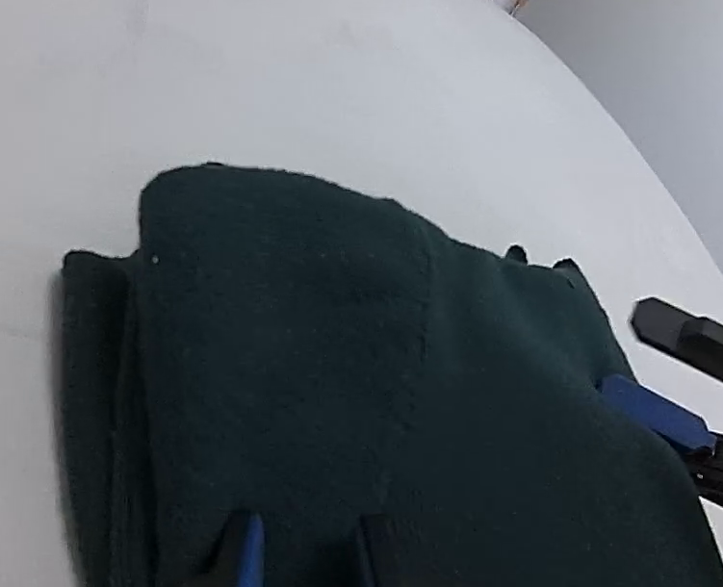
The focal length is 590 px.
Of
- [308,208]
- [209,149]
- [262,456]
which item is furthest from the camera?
[209,149]

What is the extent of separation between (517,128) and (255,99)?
1.155 ft

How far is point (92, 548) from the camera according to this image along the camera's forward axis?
0.108m

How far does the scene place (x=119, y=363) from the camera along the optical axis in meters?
0.131

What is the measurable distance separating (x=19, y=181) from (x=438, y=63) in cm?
46.9

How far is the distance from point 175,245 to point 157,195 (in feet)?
0.055

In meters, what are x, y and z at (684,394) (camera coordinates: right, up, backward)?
(0.258, -0.070, -0.417)

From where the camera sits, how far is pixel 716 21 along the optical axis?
5.646 ft

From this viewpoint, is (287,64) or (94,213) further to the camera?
(287,64)

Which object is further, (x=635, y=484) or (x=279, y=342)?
(x=635, y=484)

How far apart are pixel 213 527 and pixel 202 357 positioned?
36 millimetres

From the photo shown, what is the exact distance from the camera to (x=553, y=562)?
0.465 ft

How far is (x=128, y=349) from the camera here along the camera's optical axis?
0.130 m

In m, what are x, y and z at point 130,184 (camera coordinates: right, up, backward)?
(-0.078, 0.040, -0.193)

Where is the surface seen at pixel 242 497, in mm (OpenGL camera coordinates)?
(-24, -41, -114)

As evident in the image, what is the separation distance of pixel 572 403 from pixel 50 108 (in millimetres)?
208

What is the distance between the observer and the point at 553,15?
2.467m

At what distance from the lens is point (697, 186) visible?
1.705 metres

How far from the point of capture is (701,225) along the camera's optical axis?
1668 millimetres

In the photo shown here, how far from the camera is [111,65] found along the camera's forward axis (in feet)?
0.764

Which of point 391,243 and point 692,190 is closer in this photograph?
point 391,243

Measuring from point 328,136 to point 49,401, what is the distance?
215 millimetres

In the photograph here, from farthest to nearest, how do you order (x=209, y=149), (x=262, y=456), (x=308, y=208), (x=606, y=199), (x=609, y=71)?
(x=609, y=71) > (x=606, y=199) > (x=209, y=149) > (x=308, y=208) > (x=262, y=456)
